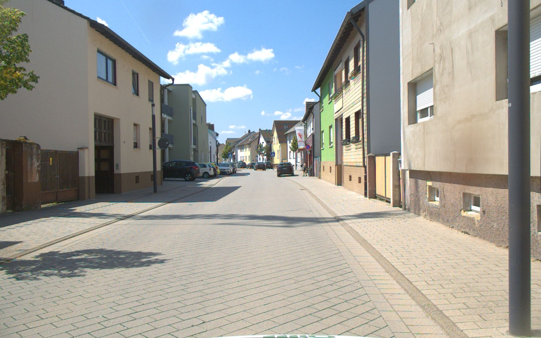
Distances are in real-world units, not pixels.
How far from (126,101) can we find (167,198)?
676cm

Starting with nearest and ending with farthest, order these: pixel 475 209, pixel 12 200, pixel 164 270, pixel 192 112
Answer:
pixel 164 270, pixel 475 209, pixel 12 200, pixel 192 112

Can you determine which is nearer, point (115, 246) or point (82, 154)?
point (115, 246)

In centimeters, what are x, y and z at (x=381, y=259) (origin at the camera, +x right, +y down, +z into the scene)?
(164, 136, 699)

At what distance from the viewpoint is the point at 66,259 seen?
286 inches

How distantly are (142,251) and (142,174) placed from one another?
19.7m

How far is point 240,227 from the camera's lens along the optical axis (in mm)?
10439

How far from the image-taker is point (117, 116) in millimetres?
22641

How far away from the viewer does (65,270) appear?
6.60 m

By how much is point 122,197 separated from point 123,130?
4233 millimetres

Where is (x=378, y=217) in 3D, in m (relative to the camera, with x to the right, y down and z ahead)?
(2.68, 1.26, 11.79)

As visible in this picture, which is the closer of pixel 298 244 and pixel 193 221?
pixel 298 244

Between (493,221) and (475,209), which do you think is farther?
(475,209)

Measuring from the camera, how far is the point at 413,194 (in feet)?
40.7

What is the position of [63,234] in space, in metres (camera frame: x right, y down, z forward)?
(-4.60, 1.42, 9.91)

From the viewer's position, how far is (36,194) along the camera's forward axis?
50.3 ft

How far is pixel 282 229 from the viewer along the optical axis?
10.2 meters

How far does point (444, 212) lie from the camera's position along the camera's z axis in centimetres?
1024

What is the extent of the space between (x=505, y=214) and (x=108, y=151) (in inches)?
798

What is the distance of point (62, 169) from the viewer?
17771mm

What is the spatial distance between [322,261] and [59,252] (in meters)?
4.59

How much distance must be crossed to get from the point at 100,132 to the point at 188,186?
9625mm

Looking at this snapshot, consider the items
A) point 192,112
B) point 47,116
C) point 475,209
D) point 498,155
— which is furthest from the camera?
point 192,112
